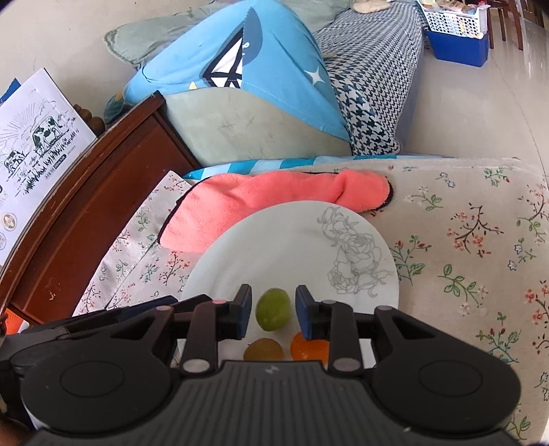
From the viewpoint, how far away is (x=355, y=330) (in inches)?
2.91

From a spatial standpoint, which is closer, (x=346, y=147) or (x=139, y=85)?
(x=346, y=147)

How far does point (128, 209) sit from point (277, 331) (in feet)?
1.162

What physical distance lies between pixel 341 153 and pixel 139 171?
345mm

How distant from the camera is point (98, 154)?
33.2 cm

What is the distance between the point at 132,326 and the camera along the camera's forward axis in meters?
0.073

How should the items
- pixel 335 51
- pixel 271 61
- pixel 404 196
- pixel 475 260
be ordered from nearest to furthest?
pixel 475 260, pixel 404 196, pixel 271 61, pixel 335 51

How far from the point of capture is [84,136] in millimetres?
351

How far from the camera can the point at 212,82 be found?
0.314m

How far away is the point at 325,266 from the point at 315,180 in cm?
10.4

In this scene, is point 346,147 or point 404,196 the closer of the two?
point 404,196

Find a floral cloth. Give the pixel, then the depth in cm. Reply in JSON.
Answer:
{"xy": [480, 240], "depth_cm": 16.3}

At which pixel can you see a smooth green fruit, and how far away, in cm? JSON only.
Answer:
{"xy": [273, 309], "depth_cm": 18.3}

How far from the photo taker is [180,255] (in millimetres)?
329

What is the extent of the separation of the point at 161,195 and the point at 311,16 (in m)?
1.041

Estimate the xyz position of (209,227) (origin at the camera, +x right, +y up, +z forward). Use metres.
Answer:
(-0.074, 0.004, 0.303)

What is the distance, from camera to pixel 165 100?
0.405 metres

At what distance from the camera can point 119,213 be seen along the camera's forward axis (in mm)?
392

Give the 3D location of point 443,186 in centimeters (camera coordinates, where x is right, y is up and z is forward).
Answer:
(17.6, 4.5, 21.4)
